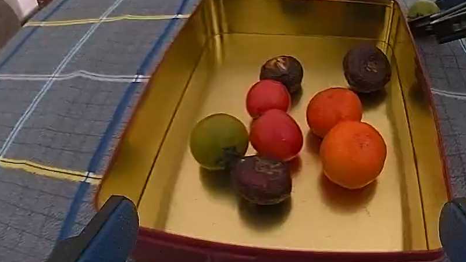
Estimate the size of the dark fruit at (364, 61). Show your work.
True span ≈ 3.8 cm
Edges: (359, 45), (374, 91)
Span in pixels = √((374 - 359)² + (91 - 45)²) = 48 px
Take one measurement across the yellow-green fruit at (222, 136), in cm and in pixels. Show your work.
True span ≈ 3.7 cm
Edges: (193, 157), (243, 123)
Span in pixels = √((243 - 193)² + (157 - 123)²) = 60 px
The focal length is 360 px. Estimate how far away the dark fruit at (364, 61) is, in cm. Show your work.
Depth = focal length × true span / span in pixels = 360 × 3.8 / 48 = 28.5 cm
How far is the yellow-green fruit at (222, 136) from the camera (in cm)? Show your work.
Depth = focal length × true span / span in pixels = 360 × 3.7 / 60 = 22.2 cm
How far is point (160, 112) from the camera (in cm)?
23.6
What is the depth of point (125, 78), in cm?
30.2
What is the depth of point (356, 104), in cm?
23.4
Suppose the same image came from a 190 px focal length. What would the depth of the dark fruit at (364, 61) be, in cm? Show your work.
Depth = focal length × true span / span in pixels = 190 × 3.8 / 48 = 15.0 cm
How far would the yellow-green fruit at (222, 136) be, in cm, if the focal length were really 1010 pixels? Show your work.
Depth = focal length × true span / span in pixels = 1010 × 3.7 / 60 = 62.3 cm
